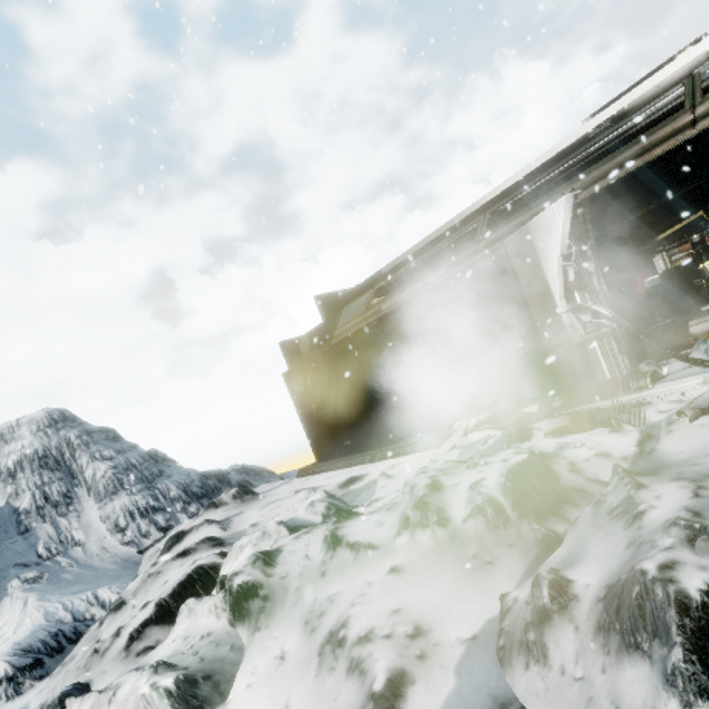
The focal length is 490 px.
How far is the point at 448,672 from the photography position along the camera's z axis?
11.1ft

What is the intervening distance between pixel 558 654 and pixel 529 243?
5.80 metres

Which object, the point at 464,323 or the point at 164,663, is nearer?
the point at 164,663

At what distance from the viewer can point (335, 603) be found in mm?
4806

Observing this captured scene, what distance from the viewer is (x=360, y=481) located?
9.29 m

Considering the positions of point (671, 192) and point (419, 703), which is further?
point (671, 192)

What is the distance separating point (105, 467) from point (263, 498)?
17.3 ft

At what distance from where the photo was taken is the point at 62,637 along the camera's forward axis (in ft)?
27.7

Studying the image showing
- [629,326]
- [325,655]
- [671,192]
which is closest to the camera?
[325,655]

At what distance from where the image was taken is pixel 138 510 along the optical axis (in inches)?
513

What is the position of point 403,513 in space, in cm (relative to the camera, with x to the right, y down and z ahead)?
(54, 173, 519)

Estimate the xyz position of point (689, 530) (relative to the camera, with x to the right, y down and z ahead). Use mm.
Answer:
(1930, 1018, 2686)

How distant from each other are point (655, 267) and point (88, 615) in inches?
691

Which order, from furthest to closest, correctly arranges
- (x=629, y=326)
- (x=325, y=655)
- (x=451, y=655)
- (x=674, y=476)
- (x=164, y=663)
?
(x=629, y=326), (x=164, y=663), (x=325, y=655), (x=674, y=476), (x=451, y=655)

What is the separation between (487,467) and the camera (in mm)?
5319

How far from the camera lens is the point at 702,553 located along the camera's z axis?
2582 mm

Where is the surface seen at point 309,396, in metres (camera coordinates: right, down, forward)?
(-1.19, 1.20, 13.48)

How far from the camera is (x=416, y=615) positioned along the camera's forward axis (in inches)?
157

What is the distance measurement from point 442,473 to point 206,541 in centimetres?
519

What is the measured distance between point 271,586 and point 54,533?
31.9 feet

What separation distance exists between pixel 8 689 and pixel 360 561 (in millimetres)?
6564

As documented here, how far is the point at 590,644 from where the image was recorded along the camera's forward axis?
285 centimetres

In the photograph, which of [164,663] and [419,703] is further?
[164,663]
